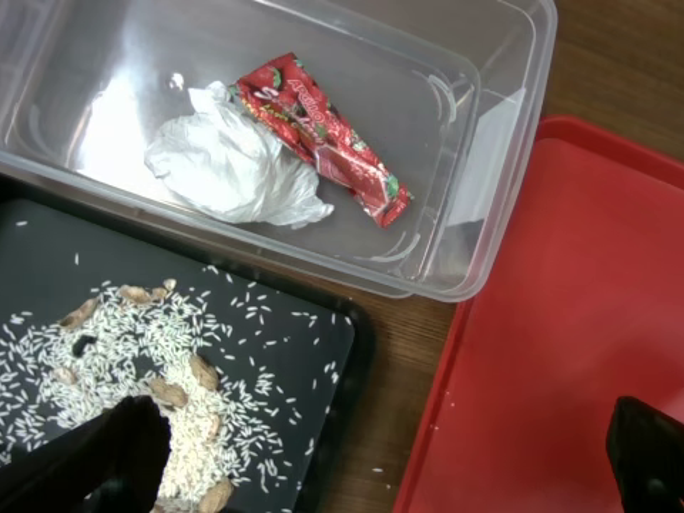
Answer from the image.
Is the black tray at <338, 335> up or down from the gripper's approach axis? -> Down.
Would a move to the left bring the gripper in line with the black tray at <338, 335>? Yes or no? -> Yes.
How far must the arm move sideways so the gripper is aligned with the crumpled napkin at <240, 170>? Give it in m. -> 0.089 m left.
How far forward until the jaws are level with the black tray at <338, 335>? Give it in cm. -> About 19.6 cm.
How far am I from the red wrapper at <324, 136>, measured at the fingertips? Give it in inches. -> About 10.0 in.
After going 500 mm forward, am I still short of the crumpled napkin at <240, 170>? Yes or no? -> No.
